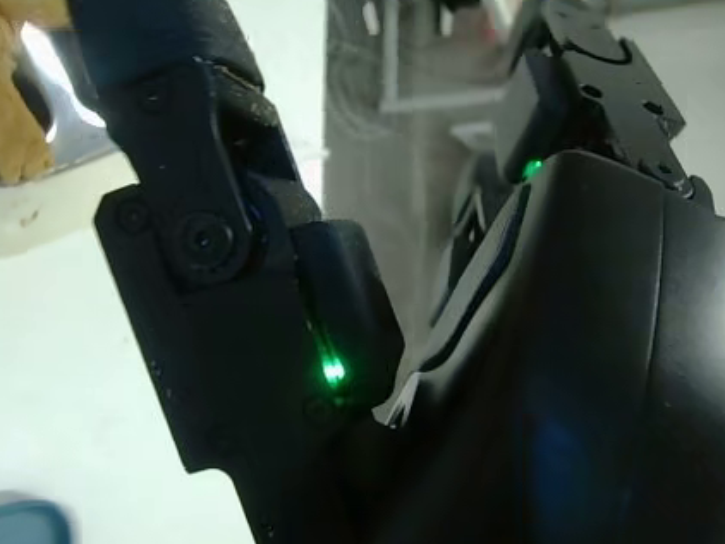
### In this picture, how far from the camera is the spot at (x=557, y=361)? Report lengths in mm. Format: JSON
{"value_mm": 60}

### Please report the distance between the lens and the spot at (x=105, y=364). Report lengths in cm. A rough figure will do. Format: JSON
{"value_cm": 38}

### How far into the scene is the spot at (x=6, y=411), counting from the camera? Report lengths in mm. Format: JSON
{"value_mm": 313}

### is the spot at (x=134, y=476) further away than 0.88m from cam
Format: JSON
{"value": false}

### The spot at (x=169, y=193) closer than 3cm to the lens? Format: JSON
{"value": false}

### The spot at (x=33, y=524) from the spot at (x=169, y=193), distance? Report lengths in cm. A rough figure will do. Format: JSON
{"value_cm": 34}

